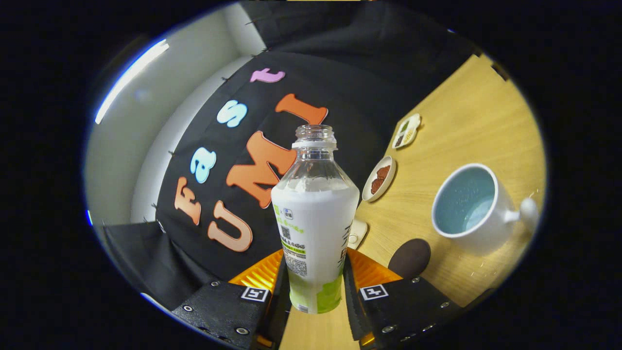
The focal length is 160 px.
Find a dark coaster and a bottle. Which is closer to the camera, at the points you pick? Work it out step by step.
Dark coaster: pixel (409, 261), depth ≈ 18.7 cm
Bottle: pixel (316, 192), depth ≈ 8.2 cm
Compare the depths: 8.2 < 18.7
Answer: bottle
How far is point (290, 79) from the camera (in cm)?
80.5
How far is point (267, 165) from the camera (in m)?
0.712
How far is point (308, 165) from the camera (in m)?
0.094
